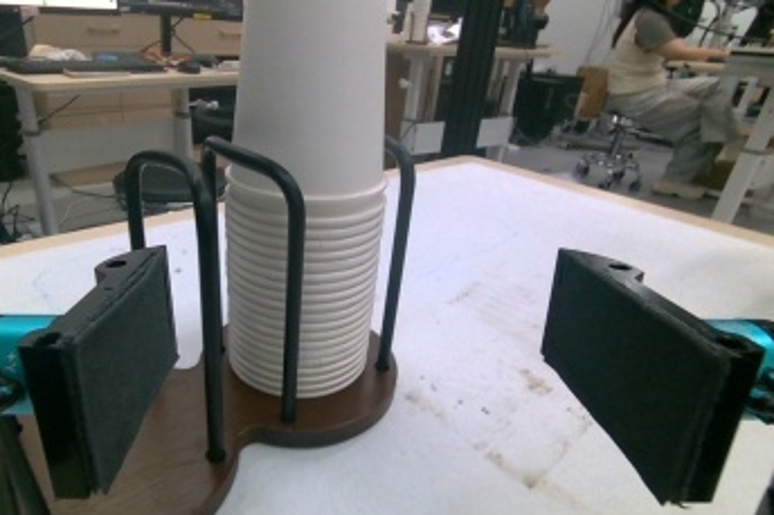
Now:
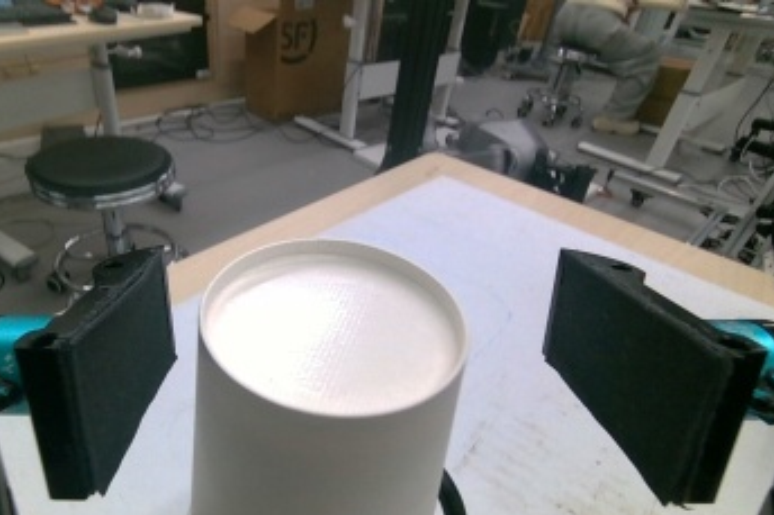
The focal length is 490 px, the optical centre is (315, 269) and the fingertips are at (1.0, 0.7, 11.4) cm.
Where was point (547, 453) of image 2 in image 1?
[532, 301]
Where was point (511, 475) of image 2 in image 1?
[497, 309]
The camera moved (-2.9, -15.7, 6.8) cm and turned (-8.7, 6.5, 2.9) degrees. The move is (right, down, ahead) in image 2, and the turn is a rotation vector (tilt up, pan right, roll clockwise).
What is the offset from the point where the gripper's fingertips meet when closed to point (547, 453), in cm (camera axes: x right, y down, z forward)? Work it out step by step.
In image 1: (532, 301)
Lens distortion: small
Corrected for the turn = (532, 301) rotated by (8.7, -6.5, -2.9) degrees = (468, 217)
Disparity in y = 217 − 453 = -236 px
Pixels from centre = 217 − 269 = -52 px
Depth = (focal length × move down − pixels from centre × move ahead) ÷ disparity = (490 × (-15.7) − (-52) × 6.8) ÷ (-236) = (-7693 − (-353.6)) ÷ (-236) = -7339.4 ÷ (-236) = 31.1 cm
Right of the camera ≈ 14.9 cm
Down from the camera ≈ 11.8 cm
From the fingertips = (right, down, depth) − fingertips = (14.9, 11.8, 31.1) − (1.0, 0.7, 11.4) = (13.9, 11.1, 19.7) cm
Between the fingers? no
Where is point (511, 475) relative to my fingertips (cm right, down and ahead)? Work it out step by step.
In image 1: (497, 309)
Lens distortion: small
Corrected for the turn = (497, 309) rotated by (8.7, -6.5, -2.9) degrees = (436, 227)
Disparity in y = 227 − 475 = -248 px
Pixels from centre = 227 − 269 = -42 px
Depth = (focal length × move down − pixels from centre × move ahead) ÷ disparity = (490 × (-15.7) − (-42) × 6.8) ÷ (-248) = (-7693 − (-285.6)) ÷ (-248) = -7407.4 ÷ (-248) = 29.9 cm
Right of the camera = (x − centre x) × depth ÷ focal length = (511 − 315) × 29.9 ÷ 490 = 12.0 cm
Down from the camera = (y − centre y) × depth ÷ focal length = (475 − 269) × 29.9 ÷ 490 = 12.6 cm
From the fingertips = (right, down, depth) − fingertips = (12.0, 12.6, 29.9) − (1.0, 0.7, 11.4) = (11.0, 11.9, 18.5) cm
Between the fingers? no
